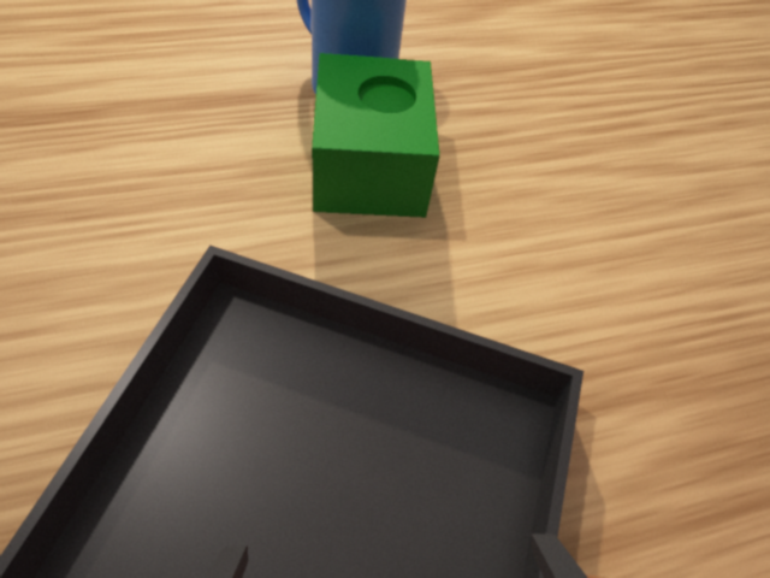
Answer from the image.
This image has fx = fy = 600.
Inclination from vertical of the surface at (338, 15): 0°
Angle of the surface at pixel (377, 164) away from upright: 0°
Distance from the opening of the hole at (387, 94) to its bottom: 0.7cm
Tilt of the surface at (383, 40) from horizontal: 90°
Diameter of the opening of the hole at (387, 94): 3.9cm
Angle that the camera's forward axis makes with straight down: 35°
